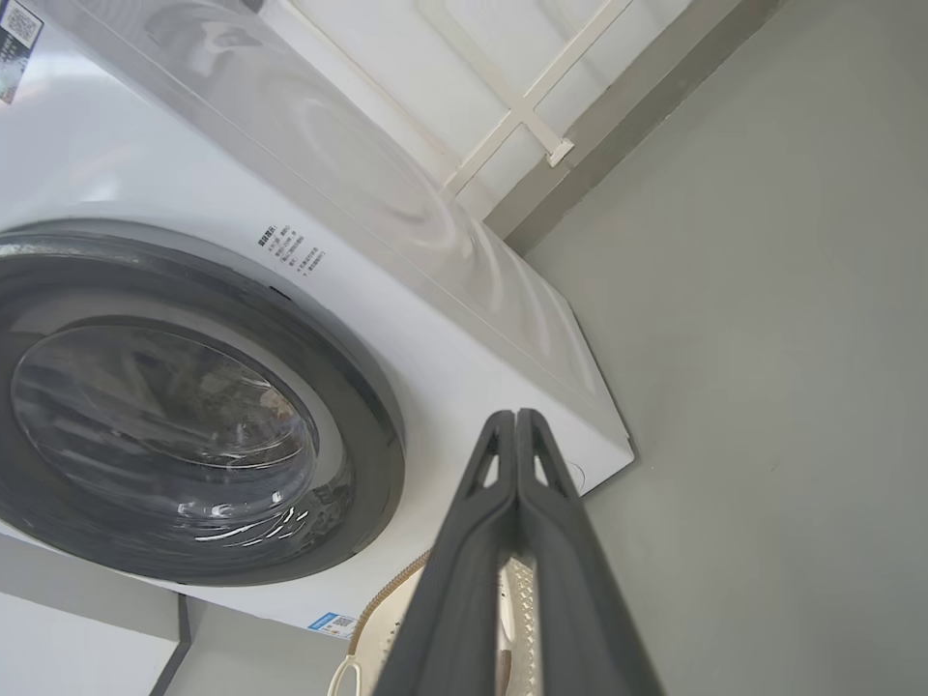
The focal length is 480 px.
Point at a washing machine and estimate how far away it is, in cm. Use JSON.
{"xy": [216, 332], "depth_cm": 37.9}
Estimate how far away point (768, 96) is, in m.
0.824
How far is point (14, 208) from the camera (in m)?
0.330
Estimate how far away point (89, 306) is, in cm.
36.9
